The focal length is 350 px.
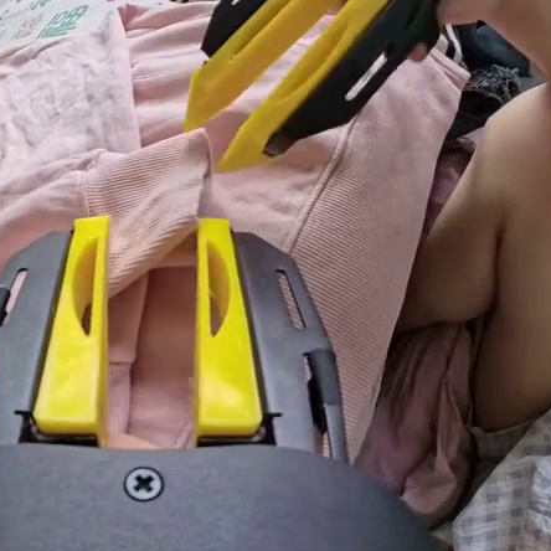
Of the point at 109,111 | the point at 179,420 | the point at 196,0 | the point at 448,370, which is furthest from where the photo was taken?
the point at 448,370

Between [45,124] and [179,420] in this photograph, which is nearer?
[179,420]

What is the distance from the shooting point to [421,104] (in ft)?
0.95

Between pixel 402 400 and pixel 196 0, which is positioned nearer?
pixel 196 0

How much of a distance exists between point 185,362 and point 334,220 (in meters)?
0.13

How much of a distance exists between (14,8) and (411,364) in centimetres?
123.6

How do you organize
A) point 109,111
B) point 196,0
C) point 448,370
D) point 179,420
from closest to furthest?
point 179,420, point 109,111, point 196,0, point 448,370

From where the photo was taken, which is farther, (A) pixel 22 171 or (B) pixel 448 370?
(B) pixel 448 370

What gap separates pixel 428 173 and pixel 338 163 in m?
0.09

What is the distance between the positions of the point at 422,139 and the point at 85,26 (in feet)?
1.76

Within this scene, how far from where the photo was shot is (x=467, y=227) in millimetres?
344

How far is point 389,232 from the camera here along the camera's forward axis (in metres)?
0.25

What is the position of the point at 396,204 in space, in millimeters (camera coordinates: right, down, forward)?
(91, -48, 255)

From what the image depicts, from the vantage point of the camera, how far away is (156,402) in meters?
0.20

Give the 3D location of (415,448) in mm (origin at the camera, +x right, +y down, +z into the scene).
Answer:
(221, 256, 492)

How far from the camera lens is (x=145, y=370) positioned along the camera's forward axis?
20.7cm

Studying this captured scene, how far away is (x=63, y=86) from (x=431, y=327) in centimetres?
63.7

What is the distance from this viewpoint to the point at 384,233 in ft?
0.80

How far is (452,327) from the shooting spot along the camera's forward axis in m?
0.52

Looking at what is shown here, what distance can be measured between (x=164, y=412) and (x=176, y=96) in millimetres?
264

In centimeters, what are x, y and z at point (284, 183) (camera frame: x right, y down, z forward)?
(0.8, -6.3, 24.2)

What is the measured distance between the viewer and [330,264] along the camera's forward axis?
22.8 centimetres

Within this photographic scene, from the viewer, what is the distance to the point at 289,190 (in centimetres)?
24.0
